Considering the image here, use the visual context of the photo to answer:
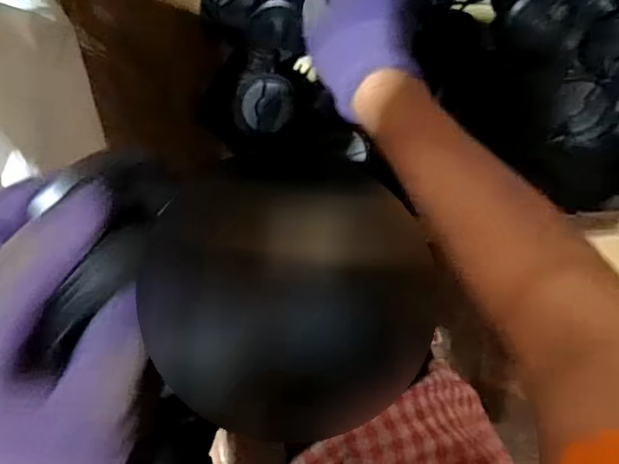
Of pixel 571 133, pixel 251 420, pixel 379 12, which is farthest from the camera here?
pixel 251 420

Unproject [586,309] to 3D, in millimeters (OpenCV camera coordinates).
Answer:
(131, 36, 288)

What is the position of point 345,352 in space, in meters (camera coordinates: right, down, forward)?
(0.048, 0.167, 0.803)

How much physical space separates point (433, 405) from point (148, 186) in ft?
0.97

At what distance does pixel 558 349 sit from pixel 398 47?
0.655ft

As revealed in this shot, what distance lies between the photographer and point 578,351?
287 millimetres

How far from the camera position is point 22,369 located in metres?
0.18

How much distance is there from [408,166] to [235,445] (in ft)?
1.87

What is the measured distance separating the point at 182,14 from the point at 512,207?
0.55 m

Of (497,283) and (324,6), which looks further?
(324,6)

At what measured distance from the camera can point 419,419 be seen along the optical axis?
15.99 inches

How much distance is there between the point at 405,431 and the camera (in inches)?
15.55

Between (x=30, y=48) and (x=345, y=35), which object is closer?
(x=30, y=48)

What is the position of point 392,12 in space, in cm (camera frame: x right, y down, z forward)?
(5.2, -14.0, 35.7)

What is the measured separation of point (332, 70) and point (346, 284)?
461 millimetres

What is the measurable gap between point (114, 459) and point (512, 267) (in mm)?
220

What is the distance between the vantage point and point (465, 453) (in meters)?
0.41

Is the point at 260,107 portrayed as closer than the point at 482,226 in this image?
No

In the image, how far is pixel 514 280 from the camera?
312 mm

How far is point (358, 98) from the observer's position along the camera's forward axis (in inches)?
14.31

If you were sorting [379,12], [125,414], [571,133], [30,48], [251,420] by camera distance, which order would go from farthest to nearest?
[251,420] → [571,133] → [379,12] → [30,48] → [125,414]

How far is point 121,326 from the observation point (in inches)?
8.06

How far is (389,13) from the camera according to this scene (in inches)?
14.01
